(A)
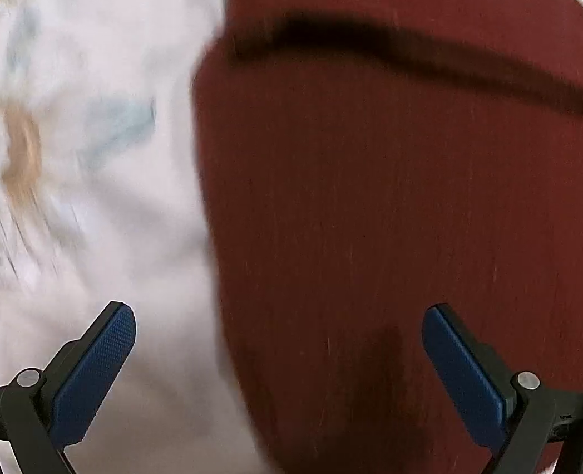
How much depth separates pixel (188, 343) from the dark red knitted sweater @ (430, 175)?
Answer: 2.7 centimetres
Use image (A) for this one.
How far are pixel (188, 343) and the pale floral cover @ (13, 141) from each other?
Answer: 14.4 centimetres
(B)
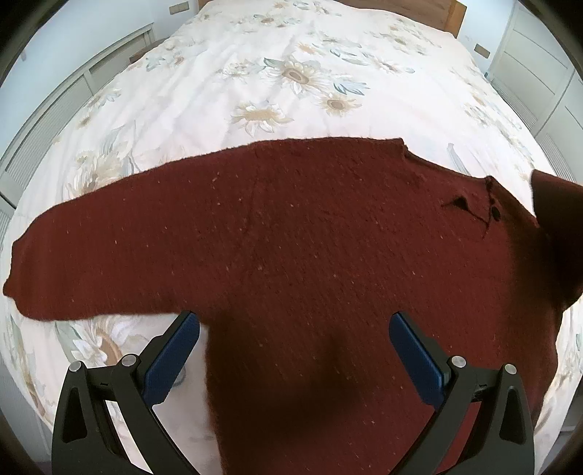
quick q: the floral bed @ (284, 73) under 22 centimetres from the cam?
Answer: No
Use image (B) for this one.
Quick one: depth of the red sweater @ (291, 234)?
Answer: 18.3 centimetres
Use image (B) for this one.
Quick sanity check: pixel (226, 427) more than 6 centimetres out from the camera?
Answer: Yes
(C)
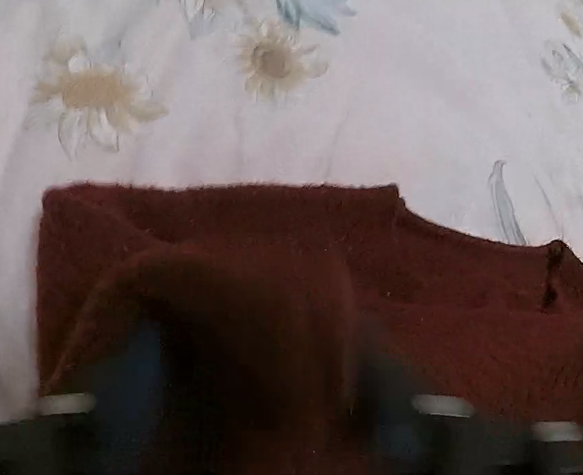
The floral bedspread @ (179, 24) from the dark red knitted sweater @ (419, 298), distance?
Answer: 22.7 centimetres
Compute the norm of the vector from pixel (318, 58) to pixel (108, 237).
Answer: 19.4 centimetres
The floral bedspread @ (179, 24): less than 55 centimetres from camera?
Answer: Yes
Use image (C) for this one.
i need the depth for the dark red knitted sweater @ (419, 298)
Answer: 23.1 centimetres
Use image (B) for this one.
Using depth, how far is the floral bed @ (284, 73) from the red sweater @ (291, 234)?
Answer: 32.7 centimetres
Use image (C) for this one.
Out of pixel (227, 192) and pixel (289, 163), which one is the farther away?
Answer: Pixel (289, 163)
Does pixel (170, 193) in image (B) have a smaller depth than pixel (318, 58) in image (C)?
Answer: Yes
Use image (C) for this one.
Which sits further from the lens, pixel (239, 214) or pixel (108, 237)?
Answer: Pixel (239, 214)
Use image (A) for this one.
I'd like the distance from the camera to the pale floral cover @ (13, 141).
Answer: 13.5 centimetres
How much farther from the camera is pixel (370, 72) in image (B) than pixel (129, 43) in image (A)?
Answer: 19.2 centimetres
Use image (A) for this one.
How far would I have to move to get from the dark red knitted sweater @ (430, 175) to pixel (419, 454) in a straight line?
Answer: 12.8 centimetres
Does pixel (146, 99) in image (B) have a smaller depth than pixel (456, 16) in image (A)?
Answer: No
